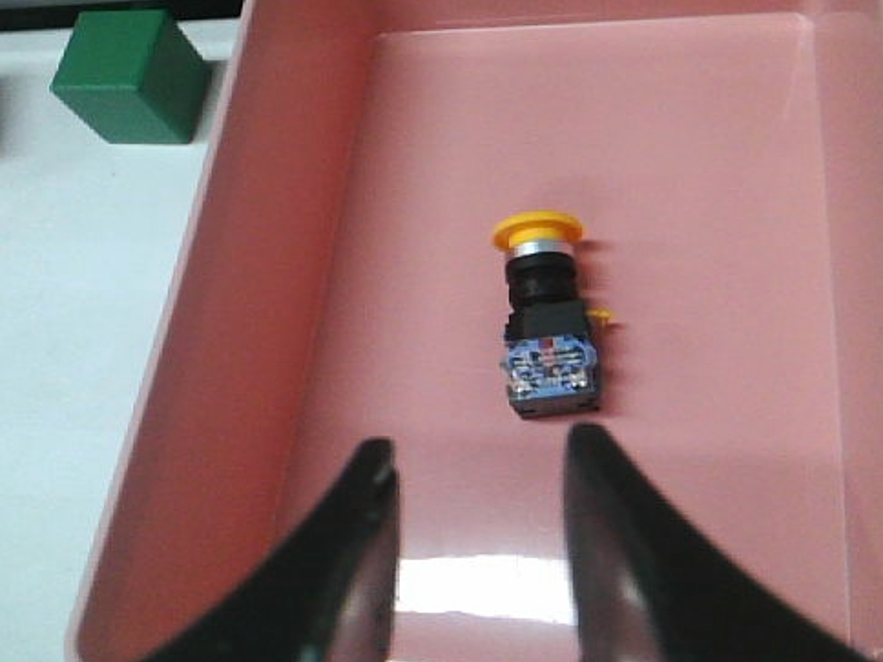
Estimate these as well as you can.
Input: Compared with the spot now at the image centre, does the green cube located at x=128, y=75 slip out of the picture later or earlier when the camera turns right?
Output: Earlier
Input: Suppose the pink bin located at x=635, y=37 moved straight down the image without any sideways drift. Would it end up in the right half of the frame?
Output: Yes
